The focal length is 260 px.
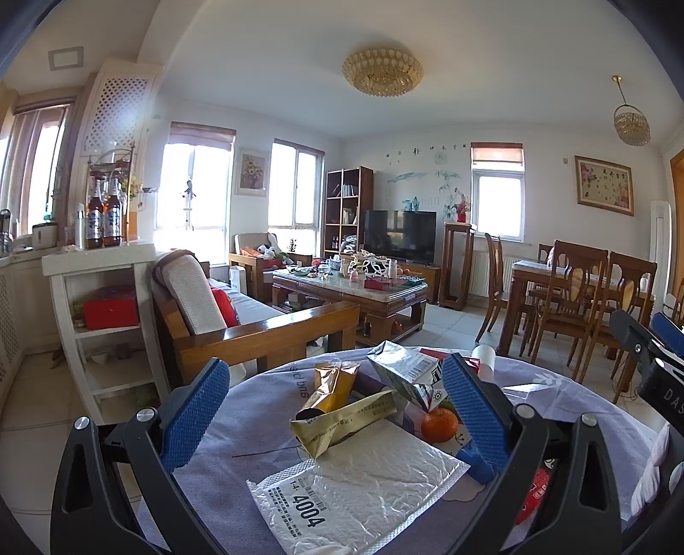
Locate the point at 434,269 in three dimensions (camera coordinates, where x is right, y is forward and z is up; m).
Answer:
(1.270, 3.261, 0.215)

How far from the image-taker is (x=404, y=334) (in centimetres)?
213.7

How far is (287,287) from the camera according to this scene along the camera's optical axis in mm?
2566

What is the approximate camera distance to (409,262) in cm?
363.4

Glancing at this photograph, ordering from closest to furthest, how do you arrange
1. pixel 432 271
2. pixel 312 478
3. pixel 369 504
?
pixel 369 504 < pixel 312 478 < pixel 432 271

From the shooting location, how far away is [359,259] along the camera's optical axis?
2.66 metres

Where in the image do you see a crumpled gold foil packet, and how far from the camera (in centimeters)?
[342, 420], 21.8 centimeters

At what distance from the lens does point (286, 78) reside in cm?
227.7

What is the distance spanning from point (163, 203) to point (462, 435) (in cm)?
353.5

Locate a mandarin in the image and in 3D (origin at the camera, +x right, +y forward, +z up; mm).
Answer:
[439, 425], at (105, 229, -141)

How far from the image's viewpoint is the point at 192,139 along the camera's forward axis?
8.805 ft

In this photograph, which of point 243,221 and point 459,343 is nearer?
point 459,343

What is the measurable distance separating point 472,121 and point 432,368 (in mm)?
4061

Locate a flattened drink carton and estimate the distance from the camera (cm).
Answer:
[406,371], 26.1 cm

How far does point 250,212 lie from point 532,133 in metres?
4.22

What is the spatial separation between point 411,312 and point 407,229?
166.8 cm

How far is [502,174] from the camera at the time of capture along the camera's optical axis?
2.90 metres

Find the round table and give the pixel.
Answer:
(560, 399)

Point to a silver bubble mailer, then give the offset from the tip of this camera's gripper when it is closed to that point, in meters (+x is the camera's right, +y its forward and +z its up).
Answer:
[367,482], offset (0.025, 0.034, -0.119)

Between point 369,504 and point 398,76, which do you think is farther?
point 398,76

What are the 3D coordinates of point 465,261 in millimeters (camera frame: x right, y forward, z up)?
(1631, 3060, 319)

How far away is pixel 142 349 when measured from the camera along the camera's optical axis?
1030mm
